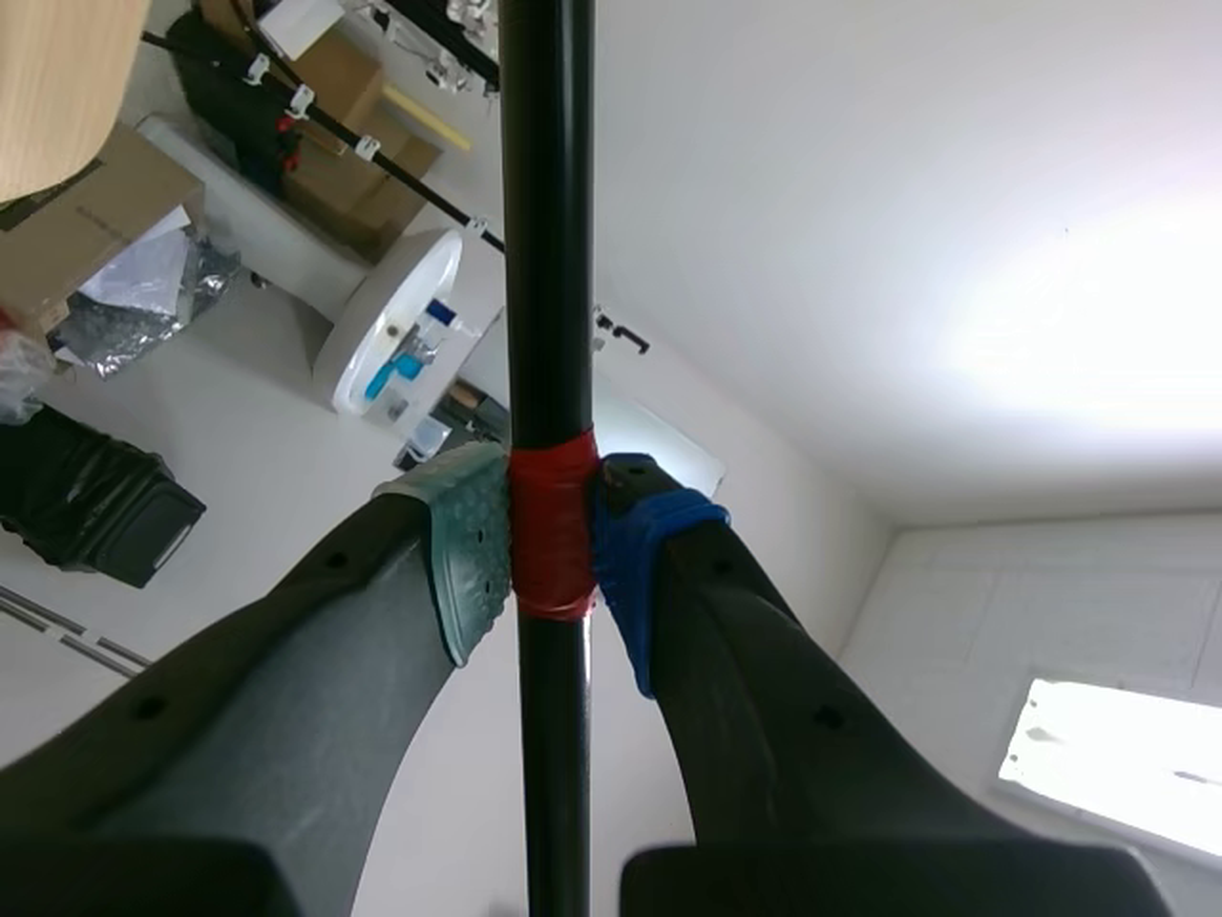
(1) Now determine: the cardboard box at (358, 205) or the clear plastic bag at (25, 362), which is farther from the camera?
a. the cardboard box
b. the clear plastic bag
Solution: a. the cardboard box
